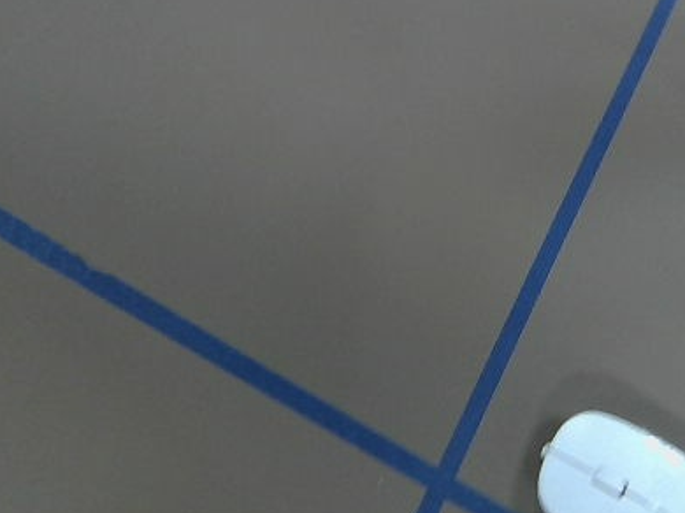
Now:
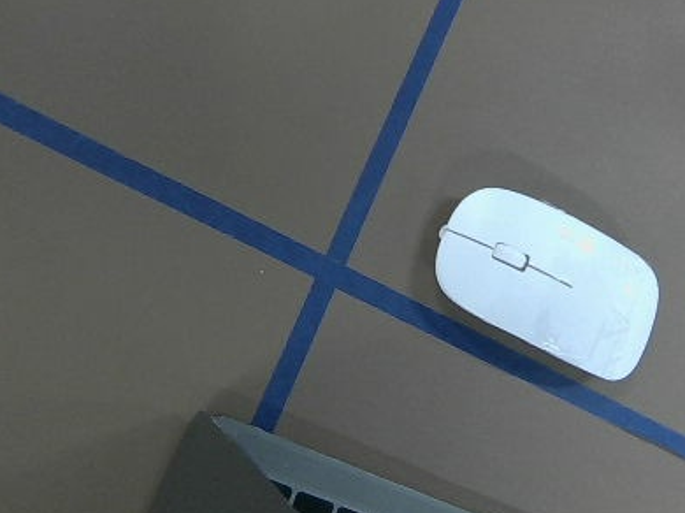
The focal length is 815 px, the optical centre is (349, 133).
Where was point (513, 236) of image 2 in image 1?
[612, 462]
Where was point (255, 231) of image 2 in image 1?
[377, 442]
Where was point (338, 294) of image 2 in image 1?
[447, 504]
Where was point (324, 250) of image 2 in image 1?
[436, 461]
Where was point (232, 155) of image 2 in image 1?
[361, 370]
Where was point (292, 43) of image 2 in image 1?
[418, 267]
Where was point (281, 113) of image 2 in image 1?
[406, 332]
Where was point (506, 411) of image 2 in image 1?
out of view
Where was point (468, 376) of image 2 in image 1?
out of view
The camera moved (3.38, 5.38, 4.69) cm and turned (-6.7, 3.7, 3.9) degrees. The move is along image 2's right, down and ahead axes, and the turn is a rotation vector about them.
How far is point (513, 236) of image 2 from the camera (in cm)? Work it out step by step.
In image 1: (612, 462)
Lens distortion: small
Corrected for the turn = (612, 462) rotated by (6.7, -3.7, -3.9) degrees = (564, 335)
Shift in y = 335 - 236 = 99 px
Pixels from centre = 335 - 133 = 202 px
Depth = (focal length × move down - pixels from centre × move ahead) / shift = (815 × 5.38 - 202 × 4.69) / 99 = (4384.7 - 947.38) / 99 = 3437.32 / 99 = 34.7 cm
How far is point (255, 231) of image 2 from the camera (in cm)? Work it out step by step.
In image 1: (377, 442)
Lens distortion: small
Corrected for the turn = (377, 442) rotated by (6.7, -3.7, -3.9) degrees = (341, 336)
Shift in y = 336 - 231 = 105 px
Pixels from centre = 336 - 133 = 203 px
Depth = (focal length × move down - pixels from centre × move ahead) / shift = (815 × 5.38 - 203 × 4.69) / 105 = (4384.7 - 952.07) / 105 = 3432.63 / 105 = 32.7 cm
